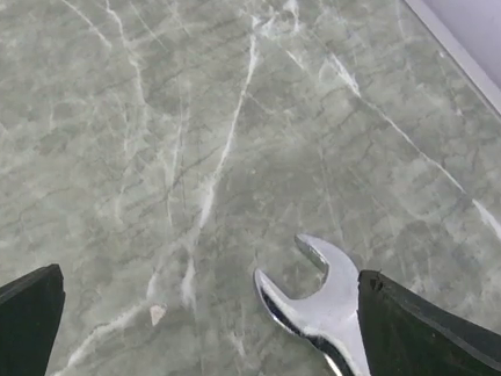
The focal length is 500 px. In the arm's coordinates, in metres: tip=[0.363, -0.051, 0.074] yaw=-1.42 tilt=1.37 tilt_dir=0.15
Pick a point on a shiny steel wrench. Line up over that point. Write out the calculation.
Shiny steel wrench: pixel (324, 313)
Going straight down, the gripper lands at: (217, 341)
Error right in the picture: about 0.044 m
Error up in the picture: about 0.010 m
Picture right, in the arm's axes = (cos(yaw), sin(yaw)) = (cos(-1.42), sin(-1.42)) = (0.150, -0.989)
Picture up, in the arm's axes = (-sin(yaw), cos(yaw)) = (0.989, 0.150)
Move = error right * picture right + error up * picture up = 0.044 * (0.150, -0.989) + 0.010 * (0.989, 0.150) = (0.016, -0.042) m
Goal = tip + move = (0.363, -0.051) + (0.016, -0.042) = (0.379, -0.093) m
Length of the move = sqrt(0.016^2 + (-0.042)^2) = 0.045 m
Lined up before the move (within 0.02 m)? 0.045 >= 0.02, so no
